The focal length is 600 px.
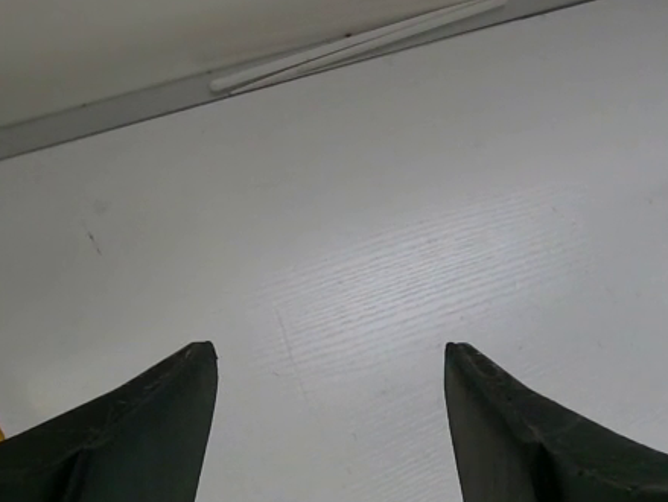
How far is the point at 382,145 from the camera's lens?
1.317 feet

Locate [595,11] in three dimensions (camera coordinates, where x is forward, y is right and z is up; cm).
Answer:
(46.4, 20.2, 18.5)

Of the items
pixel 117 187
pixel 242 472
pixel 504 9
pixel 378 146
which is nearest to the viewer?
pixel 242 472

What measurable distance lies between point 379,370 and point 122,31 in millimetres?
252

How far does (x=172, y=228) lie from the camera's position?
0.363 metres

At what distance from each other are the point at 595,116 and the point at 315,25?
0.212m

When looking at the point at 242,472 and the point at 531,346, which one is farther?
the point at 531,346

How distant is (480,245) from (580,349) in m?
0.093

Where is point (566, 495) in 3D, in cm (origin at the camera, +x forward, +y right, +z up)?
(6.2, 2.5, -2.7)

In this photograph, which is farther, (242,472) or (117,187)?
(117,187)

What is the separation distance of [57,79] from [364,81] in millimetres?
195

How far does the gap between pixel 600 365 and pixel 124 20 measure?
0.359 metres

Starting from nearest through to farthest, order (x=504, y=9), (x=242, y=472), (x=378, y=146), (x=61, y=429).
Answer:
(x=61, y=429) < (x=242, y=472) < (x=378, y=146) < (x=504, y=9)

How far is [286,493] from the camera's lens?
1.066ft

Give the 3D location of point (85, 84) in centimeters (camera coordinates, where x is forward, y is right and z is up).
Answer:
(38.8, -15.7, 10.5)

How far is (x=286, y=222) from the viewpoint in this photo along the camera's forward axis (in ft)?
1.230

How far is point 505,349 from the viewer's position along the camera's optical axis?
0.369 m

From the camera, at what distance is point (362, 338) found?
1.177ft

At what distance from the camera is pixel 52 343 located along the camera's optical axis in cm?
33.3

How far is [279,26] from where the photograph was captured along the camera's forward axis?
41.4cm

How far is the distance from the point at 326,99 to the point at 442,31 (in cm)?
10.9

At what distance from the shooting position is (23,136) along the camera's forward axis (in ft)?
1.258

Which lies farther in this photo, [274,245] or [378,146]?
[378,146]
